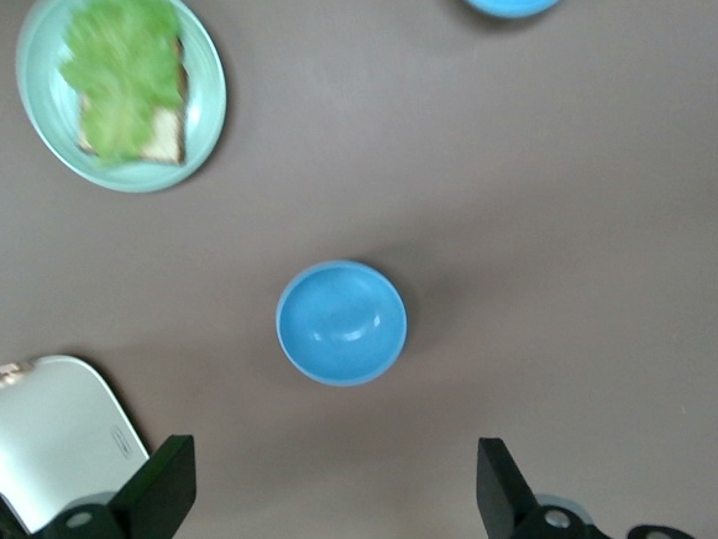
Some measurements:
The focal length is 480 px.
<question>The white appliance at (46, 429) — depth? Use cm. Just the number.</question>
<answer>47</answer>
<question>Range to the spot at (308, 465)? Use cm. Just the number.</question>
<answer>60</answer>
<question>If you measured from the camera, how much farther would the spot at (142, 430) be than the spot at (19, 87)? Use cm. Just the number.</question>
<answer>9</answer>
<question>Distance of the spot at (172, 101) from the lens? Use cm. Just the number.</question>
<answer>47</answer>
